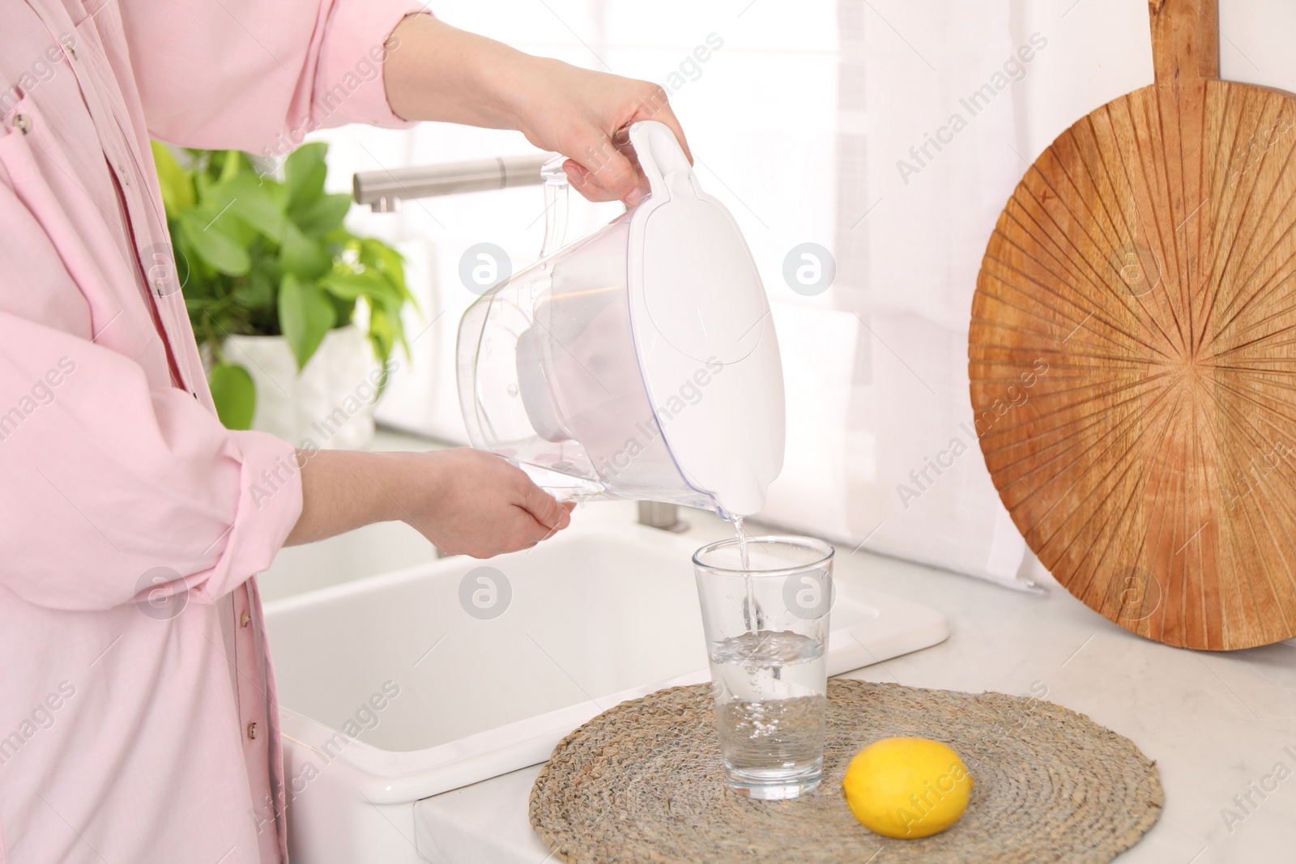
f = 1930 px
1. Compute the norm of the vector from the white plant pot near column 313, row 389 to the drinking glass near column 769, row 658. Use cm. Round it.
It comes to 106 cm.
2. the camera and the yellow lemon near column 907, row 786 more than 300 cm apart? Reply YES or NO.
NO
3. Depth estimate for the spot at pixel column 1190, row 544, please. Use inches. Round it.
About 50 in from the camera.
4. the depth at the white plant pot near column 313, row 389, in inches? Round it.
Close to 81 in.
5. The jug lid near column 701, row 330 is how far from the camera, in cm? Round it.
Maybe 105 cm.
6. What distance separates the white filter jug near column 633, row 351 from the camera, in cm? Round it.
Approximately 105 cm.
